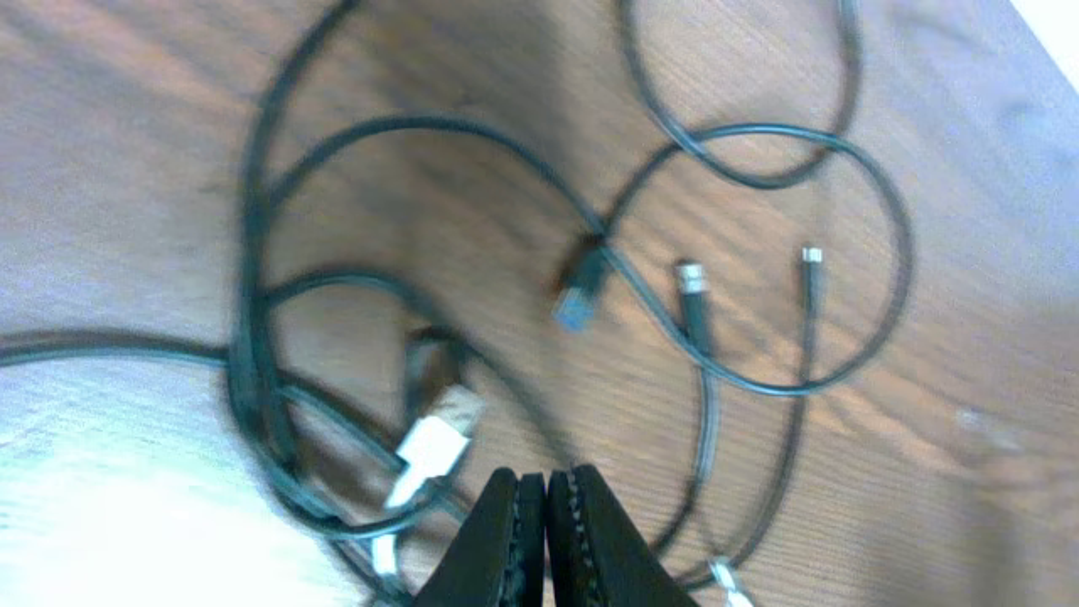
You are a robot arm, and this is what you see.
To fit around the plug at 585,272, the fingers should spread 0.7 in.
